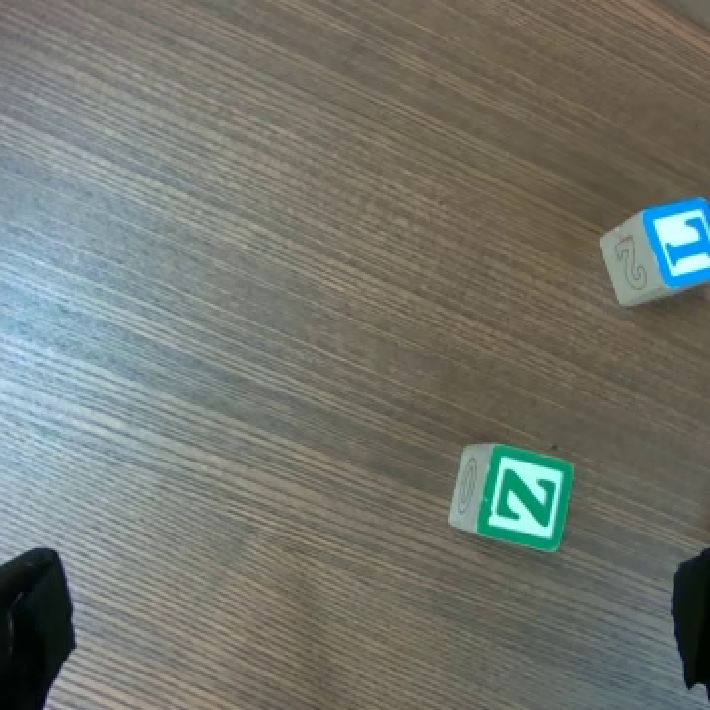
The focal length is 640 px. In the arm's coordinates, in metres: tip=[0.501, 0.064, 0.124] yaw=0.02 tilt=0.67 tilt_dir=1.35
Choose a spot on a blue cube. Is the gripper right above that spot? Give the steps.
Blue cube: at (669, 251)
Going straight down, the gripper lands at: (312, 524)
Gap right in the image ≈ 0.126 m
Gap up in the image ≈ 0.099 m
Image right, in the arm's axes = (cos(yaw), sin(yaw)) = (cos(0.02), sin(0.02)) = (1.000, 0.020)
Image up, in the arm's axes = (-sin(yaw), cos(yaw)) = (-0.020, 1.000)
Move = gap right × image right + gap up × image up = 0.126 × (1.000, 0.020) + 0.099 × (-0.020, 1.000) = (0.124, 0.102) m
Goal = tip + move = (0.501, 0.064) + (0.124, 0.102) = (0.625, 0.166) m
Length of the move = √(0.124² + 0.102²) = 0.161 m
Lined up (within 0.02 m)? 0.161 ≥ 0.02, so no
